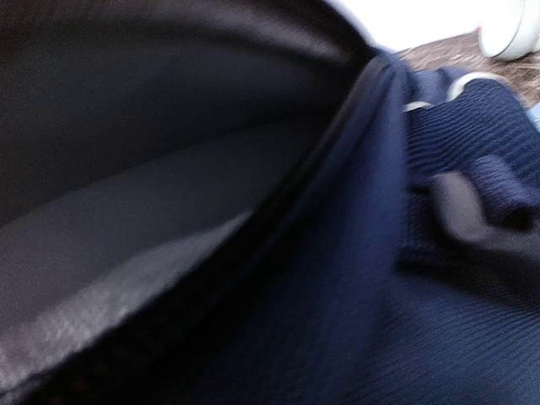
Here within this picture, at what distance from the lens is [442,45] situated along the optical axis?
0.334m

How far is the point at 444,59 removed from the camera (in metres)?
0.316

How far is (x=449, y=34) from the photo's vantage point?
34.8 centimetres

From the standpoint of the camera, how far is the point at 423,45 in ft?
1.194

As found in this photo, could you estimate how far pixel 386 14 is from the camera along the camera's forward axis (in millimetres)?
379

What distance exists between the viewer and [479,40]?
285 millimetres

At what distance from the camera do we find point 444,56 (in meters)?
0.319

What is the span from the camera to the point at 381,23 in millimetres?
396
